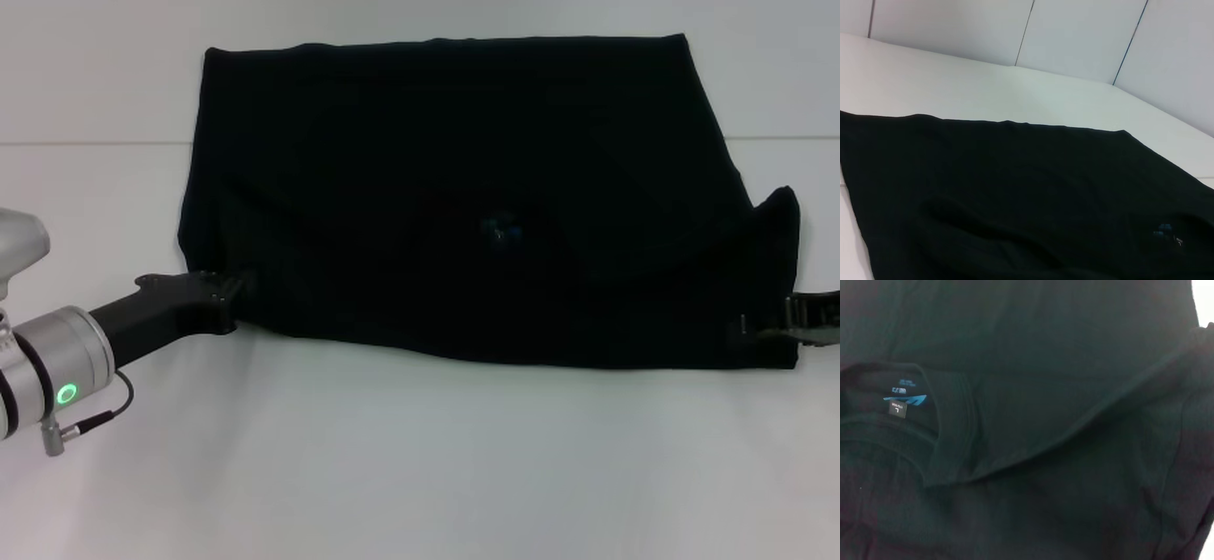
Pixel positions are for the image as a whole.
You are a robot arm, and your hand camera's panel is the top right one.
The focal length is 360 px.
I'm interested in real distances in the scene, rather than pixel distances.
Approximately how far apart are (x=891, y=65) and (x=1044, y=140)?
0.332 meters

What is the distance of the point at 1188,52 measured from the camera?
3.083 feet

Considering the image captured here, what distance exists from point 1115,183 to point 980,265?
25.0 cm

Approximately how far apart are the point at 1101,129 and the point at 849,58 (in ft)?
1.531

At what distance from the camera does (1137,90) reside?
3.509 feet

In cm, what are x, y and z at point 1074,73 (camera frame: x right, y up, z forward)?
(15.5, 20.8, 107.5)

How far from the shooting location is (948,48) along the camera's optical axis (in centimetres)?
85.3

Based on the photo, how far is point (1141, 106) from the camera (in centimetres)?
98.4

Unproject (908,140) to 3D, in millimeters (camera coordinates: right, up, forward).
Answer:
(-131, 3, 408)

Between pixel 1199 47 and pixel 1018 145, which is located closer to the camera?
pixel 1018 145

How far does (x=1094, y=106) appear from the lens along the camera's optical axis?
2.716 ft

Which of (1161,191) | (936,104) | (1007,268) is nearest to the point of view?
(1007,268)

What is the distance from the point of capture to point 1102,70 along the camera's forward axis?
3.653 ft

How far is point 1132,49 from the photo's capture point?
3.562 ft

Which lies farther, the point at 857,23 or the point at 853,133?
the point at 857,23

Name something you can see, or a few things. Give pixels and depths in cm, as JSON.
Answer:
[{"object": "shirt", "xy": [1016, 199], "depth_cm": 35.6}]

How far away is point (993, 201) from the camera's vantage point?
1.117ft

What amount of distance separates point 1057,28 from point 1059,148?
1.819 ft
